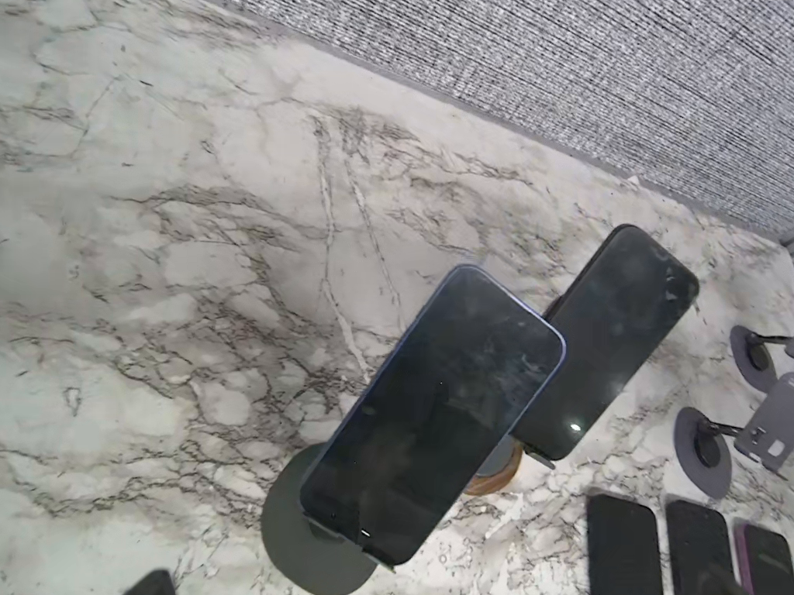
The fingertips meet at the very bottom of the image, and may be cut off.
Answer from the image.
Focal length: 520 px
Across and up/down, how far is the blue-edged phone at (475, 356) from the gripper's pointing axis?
Right: 2.4cm, down: 4.7cm.
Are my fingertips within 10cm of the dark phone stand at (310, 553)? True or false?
False.
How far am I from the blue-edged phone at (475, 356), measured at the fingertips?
About 15.6cm.
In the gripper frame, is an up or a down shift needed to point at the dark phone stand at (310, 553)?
Down.
